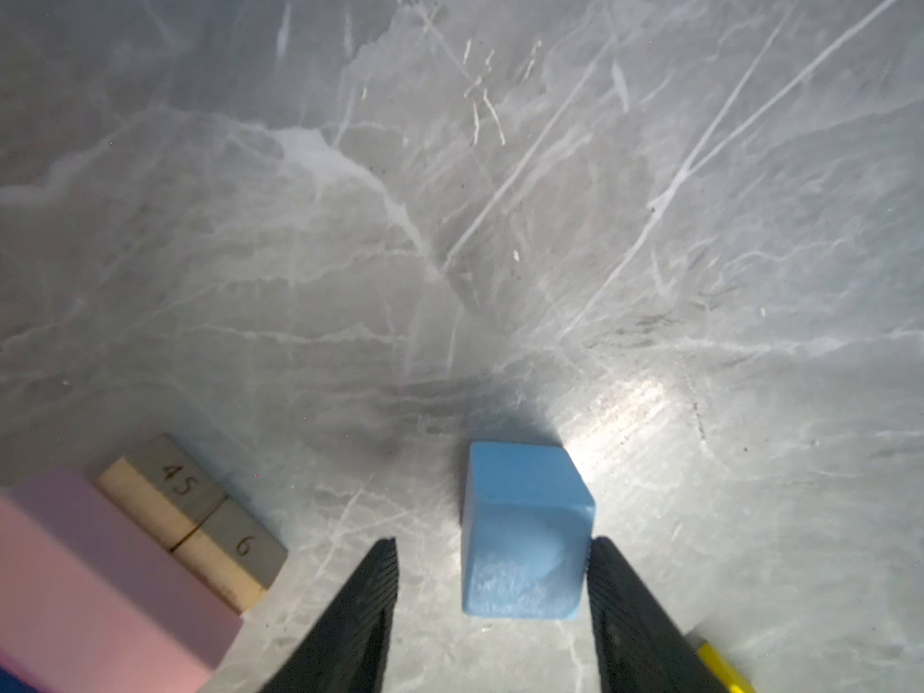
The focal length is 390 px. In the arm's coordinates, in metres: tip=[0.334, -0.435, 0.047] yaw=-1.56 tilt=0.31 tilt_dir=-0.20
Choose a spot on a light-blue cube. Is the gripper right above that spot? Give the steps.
Light-blue cube: at (524, 535)
Spot straight below the gripper: (490, 564)
Offset right in the picture ≈ 0.008 m
Offset up in the picture ≈ 0.009 m
Picture right, in the arm's axes = (cos(yaw), sin(yaw)) = (cos(-1.56), sin(-1.56)) = (0.011, -1.000)
Picture up, in the arm's axes = (-sin(yaw), cos(yaw)) = (1.000, 0.011)
Move = offset right × picture right + offset up × picture up = 0.008 × (0.011, -1.000) + 0.009 × (1.000, 0.011) = (0.009, -0.008) m
Target = tip + move = (0.334, -0.435) + (0.009, -0.008) = (0.343, -0.443) m
Distance to move = √(0.009² + (-0.008)²) = 0.012 m
Lined up (within 0.02 m)? 0.012 < 0.02, so yes
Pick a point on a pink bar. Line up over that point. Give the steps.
Pink bar: at (67, 576)
Spot straight below the gripper: (490, 564)
Offset right in the picture ≈ -0.093 m
Offset up in the picture ≈ 0.004 m
Picture right, in the arm's axes = (cos(yaw), sin(yaw)) = (cos(-1.56), sin(-1.56)) = (0.011, -1.000)
Picture up, in the arm's axes = (-sin(yaw), cos(yaw)) = (1.000, 0.011)
Move = offset right × picture right + offset up × picture up = -0.093 × (0.011, -1.000) + 0.004 × (1.000, 0.011) = (0.003, 0.093) m
Target = tip + move = (0.334, -0.435) + (0.003, 0.093) = (0.337, -0.342) m
Distance to move = √(0.003² + 0.093²) = 0.093 m
Lined up before the move (within 0.02 m)? 0.093 ≥ 0.02, so no
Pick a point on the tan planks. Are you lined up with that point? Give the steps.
Tan planks: at (193, 521)
Spot straight below the gripper: (490, 564)
Offset right in the picture ≈ -0.077 m
Offset up in the picture ≈ 0.006 m
Picture right, in the arm's axes = (cos(yaw), sin(yaw)) = (cos(-1.56), sin(-1.56)) = (0.011, -1.000)
Picture up, in the arm's axes = (-sin(yaw), cos(yaw)) = (1.000, 0.011)
Move = offset right × picture right + offset up × picture up = -0.077 × (0.011, -1.000) + 0.006 × (1.000, 0.011) = (0.005, 0.077) m
Target = tip + move = (0.334, -0.435) + (0.005, 0.077) = (0.339, -0.358) m
Distance to move = √(0.005² + 0.077²) = 0.077 m
Lined up (within 0.02 m)? 0.077 ≥ 0.02, so no
